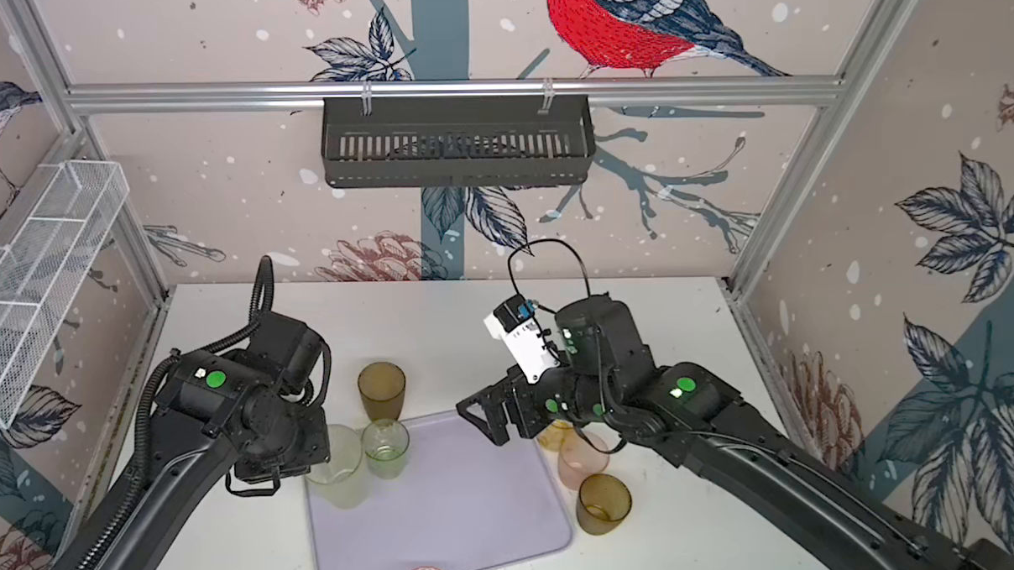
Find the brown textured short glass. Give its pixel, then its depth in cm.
(603, 502), 89.9 cm
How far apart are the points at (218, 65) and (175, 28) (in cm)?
7.4
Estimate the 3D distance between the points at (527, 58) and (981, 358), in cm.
70.4
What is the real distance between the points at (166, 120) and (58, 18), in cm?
19.3
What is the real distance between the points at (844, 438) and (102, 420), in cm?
124.3
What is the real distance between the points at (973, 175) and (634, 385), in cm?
53.5
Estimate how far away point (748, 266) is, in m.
1.208
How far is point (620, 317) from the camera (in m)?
0.560
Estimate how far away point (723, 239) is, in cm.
119.2
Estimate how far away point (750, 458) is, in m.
0.485
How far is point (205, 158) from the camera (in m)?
1.051
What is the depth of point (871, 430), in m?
0.897
